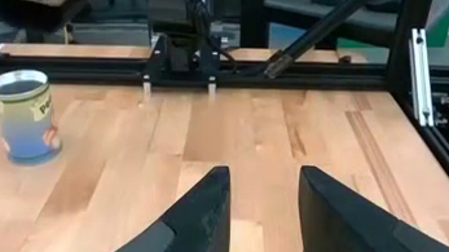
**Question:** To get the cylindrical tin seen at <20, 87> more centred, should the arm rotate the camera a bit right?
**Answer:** no

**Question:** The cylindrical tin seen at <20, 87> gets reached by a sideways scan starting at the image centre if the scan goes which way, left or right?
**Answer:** left

